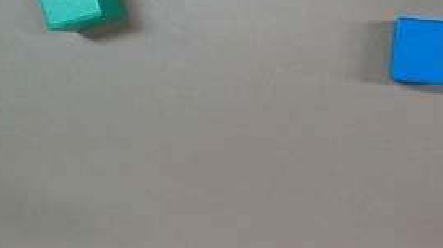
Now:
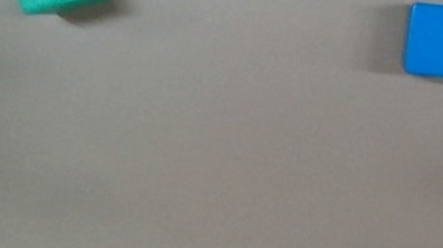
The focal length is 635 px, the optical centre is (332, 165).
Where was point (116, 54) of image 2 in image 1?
[131, 67]
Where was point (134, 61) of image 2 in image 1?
[147, 73]
